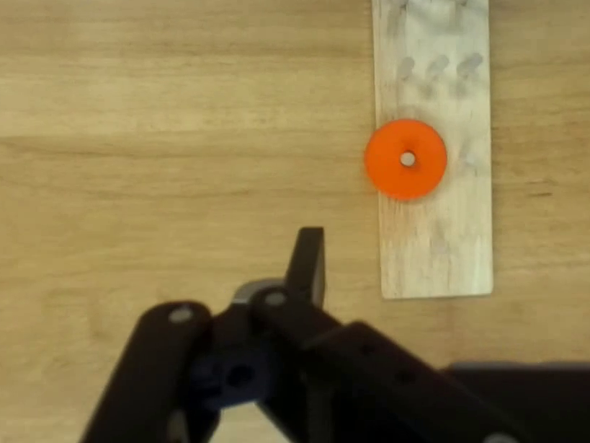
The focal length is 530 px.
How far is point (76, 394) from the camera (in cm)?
26.9
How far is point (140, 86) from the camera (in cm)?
25.6
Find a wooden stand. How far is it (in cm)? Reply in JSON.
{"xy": [435, 248], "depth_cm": 25.5}
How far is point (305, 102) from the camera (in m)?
0.258
